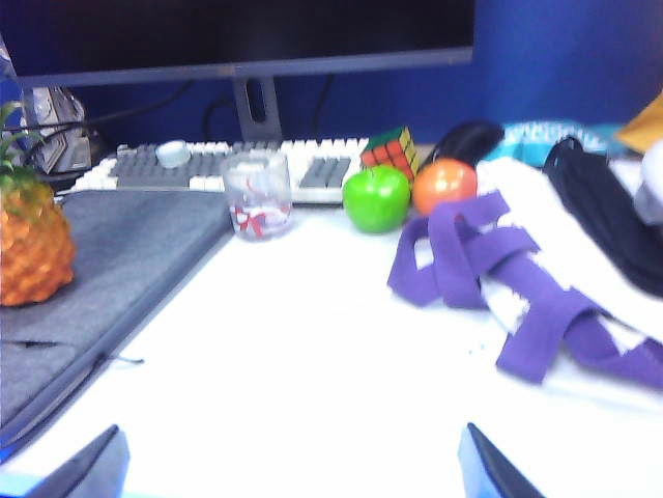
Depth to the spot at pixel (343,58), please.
roughly 58.8 centimetres
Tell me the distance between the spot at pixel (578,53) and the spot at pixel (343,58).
roughly 33.4 centimetres
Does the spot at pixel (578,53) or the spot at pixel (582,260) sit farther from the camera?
the spot at pixel (578,53)
